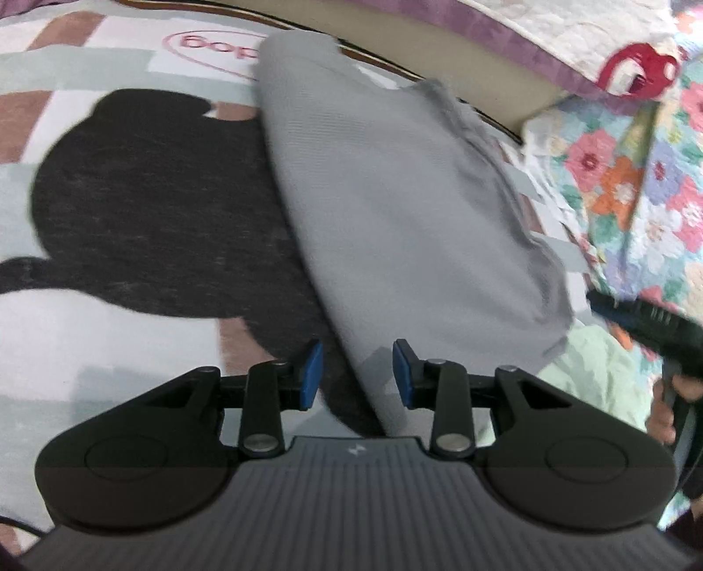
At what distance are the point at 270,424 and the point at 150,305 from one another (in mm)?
107

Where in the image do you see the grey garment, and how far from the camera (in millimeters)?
(409,211), 240 millimeters

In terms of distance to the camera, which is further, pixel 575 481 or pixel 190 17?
pixel 190 17

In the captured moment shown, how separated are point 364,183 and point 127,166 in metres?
0.16

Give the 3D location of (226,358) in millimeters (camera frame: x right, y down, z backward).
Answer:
(-62, 42, -147)

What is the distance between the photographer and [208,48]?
0.23m

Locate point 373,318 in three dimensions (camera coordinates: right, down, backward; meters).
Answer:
(0.011, 0.027, -0.192)

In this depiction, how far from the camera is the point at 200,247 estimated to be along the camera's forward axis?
0.526 ft

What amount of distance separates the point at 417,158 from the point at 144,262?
0.23 m

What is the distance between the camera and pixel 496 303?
250mm

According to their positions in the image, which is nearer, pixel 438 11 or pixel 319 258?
pixel 319 258

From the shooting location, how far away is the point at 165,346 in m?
0.13

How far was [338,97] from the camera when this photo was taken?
9.01 inches

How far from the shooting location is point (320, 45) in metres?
0.23

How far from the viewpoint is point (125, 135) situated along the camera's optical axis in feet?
0.51

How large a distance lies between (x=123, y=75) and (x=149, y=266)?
0.17 m

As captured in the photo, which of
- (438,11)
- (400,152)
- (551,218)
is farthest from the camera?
(551,218)

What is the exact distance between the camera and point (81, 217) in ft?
0.41
